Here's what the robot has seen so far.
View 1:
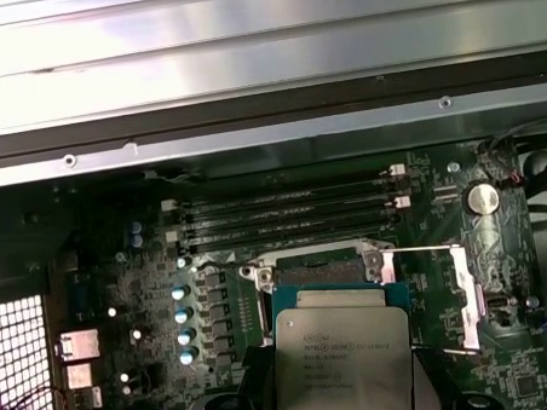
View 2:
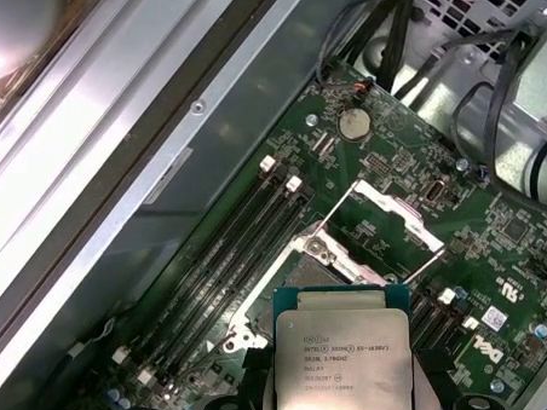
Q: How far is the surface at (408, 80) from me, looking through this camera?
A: roughly 0.318 m
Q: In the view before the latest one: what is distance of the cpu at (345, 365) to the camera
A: roughly 0.151 m
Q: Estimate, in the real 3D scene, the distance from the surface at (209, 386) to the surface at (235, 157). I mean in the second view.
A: roughly 0.145 m
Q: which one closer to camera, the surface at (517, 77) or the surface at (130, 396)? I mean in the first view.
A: the surface at (517, 77)
